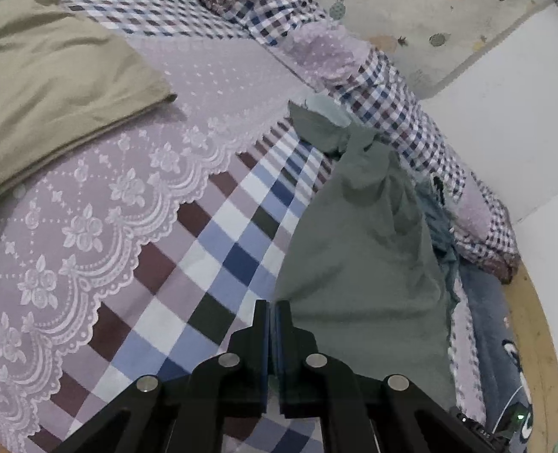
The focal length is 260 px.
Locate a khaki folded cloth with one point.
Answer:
(17, 94)

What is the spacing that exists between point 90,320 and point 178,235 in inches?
3.02

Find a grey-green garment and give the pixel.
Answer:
[368, 252]

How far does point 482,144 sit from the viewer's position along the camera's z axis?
1.071 m

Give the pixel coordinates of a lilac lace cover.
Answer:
[73, 217]

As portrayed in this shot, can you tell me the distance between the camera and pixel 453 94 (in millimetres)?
986

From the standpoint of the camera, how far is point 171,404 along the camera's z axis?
58 millimetres

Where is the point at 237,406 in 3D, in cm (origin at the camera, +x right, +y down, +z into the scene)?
(-1.1, 5.1, 6.1)

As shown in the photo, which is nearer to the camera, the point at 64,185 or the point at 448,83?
the point at 64,185

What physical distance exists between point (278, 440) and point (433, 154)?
3.201 ft

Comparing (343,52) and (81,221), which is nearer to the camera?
(81,221)

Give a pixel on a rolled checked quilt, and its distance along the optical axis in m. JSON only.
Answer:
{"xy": [385, 85], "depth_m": 0.724}

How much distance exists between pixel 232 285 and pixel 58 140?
0.488 feet

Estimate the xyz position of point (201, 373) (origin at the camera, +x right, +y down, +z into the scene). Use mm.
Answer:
(-23, 44, 67)

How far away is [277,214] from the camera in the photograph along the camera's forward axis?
9.24 inches

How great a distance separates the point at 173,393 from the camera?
63mm

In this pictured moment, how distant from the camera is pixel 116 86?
149mm

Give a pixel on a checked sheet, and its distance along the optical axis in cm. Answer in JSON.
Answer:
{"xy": [205, 269], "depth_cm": 16.3}

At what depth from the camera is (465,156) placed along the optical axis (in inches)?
44.89

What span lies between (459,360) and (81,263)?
811mm

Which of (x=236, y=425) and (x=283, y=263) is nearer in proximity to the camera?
(x=236, y=425)

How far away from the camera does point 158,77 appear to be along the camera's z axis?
178mm
